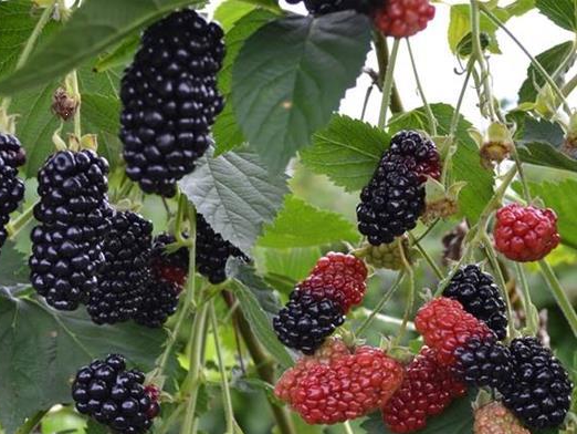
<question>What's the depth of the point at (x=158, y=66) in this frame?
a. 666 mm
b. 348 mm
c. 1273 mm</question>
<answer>b. 348 mm</answer>
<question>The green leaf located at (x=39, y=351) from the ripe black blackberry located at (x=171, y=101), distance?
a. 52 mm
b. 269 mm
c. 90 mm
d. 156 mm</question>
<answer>d. 156 mm</answer>
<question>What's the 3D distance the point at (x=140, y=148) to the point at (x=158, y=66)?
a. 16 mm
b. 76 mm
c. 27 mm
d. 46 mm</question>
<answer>a. 16 mm</answer>
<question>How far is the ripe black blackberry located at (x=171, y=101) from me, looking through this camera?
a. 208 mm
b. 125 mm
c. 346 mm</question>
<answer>c. 346 mm</answer>
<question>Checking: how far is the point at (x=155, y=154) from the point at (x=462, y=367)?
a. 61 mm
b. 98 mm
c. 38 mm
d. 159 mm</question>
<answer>b. 98 mm</answer>
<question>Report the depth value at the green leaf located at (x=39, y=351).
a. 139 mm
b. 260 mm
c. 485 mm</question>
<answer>c. 485 mm</answer>
